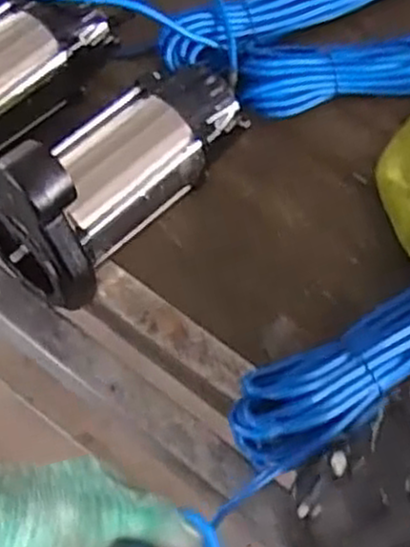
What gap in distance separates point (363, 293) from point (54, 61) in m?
0.352

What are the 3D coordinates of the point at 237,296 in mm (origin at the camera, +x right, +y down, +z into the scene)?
(30, 21, 698)

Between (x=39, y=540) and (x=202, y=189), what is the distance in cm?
38.9

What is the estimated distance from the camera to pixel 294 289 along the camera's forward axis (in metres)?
0.694

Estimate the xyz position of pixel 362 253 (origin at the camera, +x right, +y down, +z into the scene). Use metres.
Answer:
(0.144, -0.019, 0.691)

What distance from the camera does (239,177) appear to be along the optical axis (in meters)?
0.724

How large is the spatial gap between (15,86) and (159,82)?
0.436ft

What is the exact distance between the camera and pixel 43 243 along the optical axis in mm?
563

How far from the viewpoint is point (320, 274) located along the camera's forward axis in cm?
69.2

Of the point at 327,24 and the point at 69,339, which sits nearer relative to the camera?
the point at 69,339

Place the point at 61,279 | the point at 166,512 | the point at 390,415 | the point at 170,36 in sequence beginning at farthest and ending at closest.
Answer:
the point at 170,36, the point at 61,279, the point at 166,512, the point at 390,415

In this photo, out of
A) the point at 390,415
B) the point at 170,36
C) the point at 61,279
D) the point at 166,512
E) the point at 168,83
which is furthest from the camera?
the point at 170,36

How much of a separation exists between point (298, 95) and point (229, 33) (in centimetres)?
9.8

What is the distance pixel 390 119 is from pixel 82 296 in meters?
0.375

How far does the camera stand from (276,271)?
701 millimetres

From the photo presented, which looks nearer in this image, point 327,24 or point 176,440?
point 176,440

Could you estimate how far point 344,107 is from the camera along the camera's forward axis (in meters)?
0.770

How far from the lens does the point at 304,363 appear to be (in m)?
0.602

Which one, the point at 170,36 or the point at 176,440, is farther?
the point at 170,36

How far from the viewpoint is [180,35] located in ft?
2.417

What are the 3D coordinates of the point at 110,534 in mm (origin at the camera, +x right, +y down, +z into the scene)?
(-51, 140, 420)

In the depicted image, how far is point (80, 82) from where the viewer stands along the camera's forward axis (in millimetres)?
744

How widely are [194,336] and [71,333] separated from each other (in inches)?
4.16
